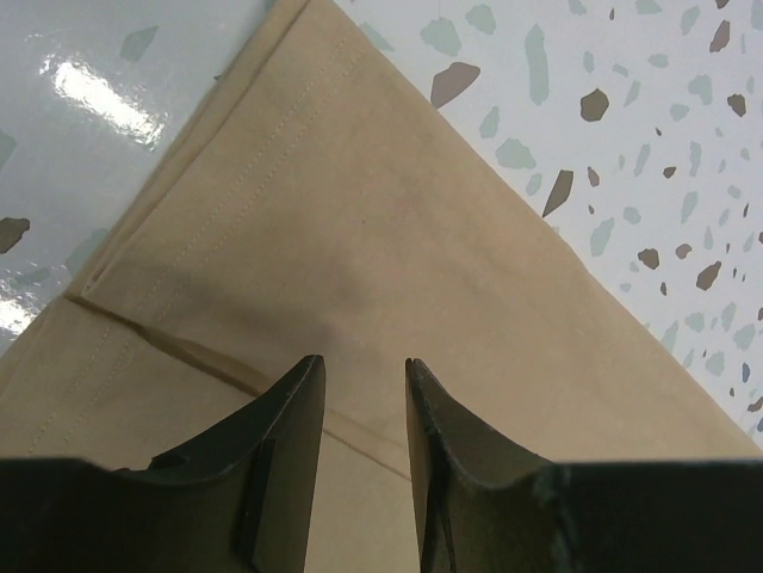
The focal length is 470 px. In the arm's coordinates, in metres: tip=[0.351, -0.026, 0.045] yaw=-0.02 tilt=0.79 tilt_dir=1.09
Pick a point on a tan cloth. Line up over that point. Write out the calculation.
Tan cloth: pixel (318, 217)
Going straight down, the gripper lands at: (328, 340)
Gap right in the image ≈ -0.004 m
Gap up in the image ≈ 0.047 m
Image right, in the arm's axes = (cos(yaw), sin(yaw)) = (cos(-0.02), sin(-0.02)) = (1.000, -0.020)
Image up, in the arm's axes = (-sin(yaw), cos(yaw)) = (0.020, 1.000)
Move = gap right × image right + gap up × image up = -0.004 × (1.000, -0.020) + 0.047 × (0.020, 1.000) = (-0.003, 0.047) m
Target = tip + move = (0.351, -0.026) + (-0.003, 0.047) = (0.348, 0.021) m
Length of the move = √((-0.003)² + 0.047²) = 0.047 m
Lined up to begin with (within 0.02 m)? 0.047 ≥ 0.02, so no
